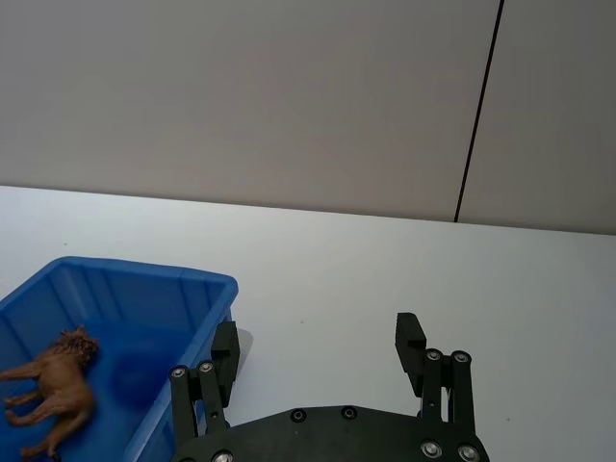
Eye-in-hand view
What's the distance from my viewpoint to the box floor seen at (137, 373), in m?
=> 0.323 m
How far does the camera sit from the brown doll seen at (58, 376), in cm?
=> 28.8 cm
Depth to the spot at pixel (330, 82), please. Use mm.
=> 467 mm
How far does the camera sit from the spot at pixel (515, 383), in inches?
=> 12.3 in
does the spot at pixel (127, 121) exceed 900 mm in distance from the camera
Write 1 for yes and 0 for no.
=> 0
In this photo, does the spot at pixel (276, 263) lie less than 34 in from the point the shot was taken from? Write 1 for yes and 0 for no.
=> 1
